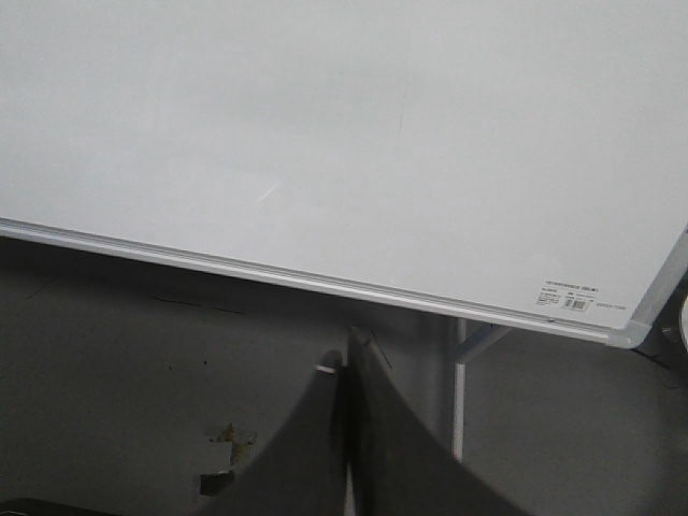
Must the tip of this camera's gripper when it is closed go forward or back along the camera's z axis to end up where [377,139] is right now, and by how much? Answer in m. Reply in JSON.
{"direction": "forward", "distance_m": 0.277}

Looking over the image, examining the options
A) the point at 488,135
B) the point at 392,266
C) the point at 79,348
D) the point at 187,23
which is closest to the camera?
the point at 187,23

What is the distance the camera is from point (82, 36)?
0.37 m

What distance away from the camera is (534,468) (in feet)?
3.57

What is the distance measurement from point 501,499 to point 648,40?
375mm

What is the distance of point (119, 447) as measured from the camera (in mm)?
1007

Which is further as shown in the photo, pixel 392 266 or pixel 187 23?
pixel 392 266

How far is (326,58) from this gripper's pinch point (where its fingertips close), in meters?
0.30

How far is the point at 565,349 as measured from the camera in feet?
3.99

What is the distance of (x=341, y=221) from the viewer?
1.419 ft

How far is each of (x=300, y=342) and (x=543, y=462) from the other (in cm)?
55.8

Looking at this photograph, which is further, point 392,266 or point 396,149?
point 392,266

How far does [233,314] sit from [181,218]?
2.445 ft

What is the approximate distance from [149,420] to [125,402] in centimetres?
6.2

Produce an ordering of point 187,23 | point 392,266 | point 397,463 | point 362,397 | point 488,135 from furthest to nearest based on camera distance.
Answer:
point 392,266 → point 488,135 → point 187,23 → point 362,397 → point 397,463

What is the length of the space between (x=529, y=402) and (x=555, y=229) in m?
0.84

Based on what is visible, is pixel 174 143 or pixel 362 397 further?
pixel 174 143

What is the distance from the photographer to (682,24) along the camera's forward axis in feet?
1.12

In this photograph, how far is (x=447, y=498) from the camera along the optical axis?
0.06 m

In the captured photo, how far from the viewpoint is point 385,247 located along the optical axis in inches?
17.45

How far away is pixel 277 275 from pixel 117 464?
745 mm

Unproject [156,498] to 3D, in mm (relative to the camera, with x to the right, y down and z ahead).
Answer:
(-337, 462, 976)

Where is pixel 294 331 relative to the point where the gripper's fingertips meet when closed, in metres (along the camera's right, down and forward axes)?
(-0.105, 0.156, 1.042)

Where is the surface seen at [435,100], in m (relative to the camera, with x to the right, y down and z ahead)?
(0.068, -0.103, 0.377)

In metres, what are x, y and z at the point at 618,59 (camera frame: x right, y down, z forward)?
(0.185, -0.124, 0.355)

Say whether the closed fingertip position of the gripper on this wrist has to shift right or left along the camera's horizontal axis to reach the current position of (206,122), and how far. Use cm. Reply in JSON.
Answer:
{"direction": "left", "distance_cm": 10.2}

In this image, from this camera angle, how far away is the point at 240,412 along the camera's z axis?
106.8 centimetres
